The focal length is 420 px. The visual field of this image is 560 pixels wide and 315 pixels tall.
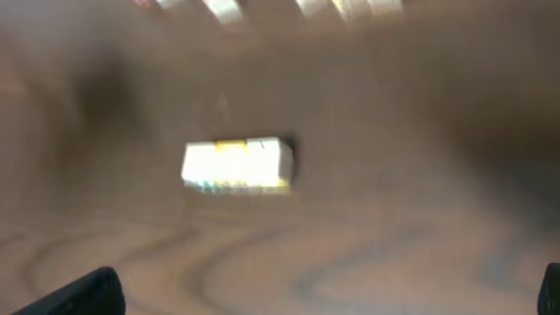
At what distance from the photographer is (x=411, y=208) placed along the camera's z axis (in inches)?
12.08

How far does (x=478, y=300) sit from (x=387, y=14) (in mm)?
245

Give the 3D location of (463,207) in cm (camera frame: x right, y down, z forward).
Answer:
(13.1, 3.6, 29.1)

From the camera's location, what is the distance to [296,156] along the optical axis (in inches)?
14.27

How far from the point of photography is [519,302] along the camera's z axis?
0.258 m

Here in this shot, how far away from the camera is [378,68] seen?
0.354 m

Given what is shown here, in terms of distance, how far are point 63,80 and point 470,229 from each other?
0.489m

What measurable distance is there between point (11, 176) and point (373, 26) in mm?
442

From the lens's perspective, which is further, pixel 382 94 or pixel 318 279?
pixel 382 94

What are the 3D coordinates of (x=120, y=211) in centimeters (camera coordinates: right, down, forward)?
(-15.4, 5.2, 42.8)

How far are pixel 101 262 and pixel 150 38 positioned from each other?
0.807 feet

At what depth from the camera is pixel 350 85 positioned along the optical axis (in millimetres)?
361

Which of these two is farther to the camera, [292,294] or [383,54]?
[383,54]

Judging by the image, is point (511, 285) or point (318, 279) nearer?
point (511, 285)

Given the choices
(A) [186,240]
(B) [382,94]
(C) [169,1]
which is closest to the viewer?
(B) [382,94]

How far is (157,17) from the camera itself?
1.632 feet

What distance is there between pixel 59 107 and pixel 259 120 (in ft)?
0.898

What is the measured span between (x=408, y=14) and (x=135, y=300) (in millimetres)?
347

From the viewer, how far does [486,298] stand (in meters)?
0.268

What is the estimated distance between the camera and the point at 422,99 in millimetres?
329

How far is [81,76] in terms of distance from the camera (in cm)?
52.1

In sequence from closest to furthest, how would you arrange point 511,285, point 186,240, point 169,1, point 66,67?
1. point 511,285
2. point 186,240
3. point 169,1
4. point 66,67

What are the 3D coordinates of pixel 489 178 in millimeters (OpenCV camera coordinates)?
(150, 15, 289)
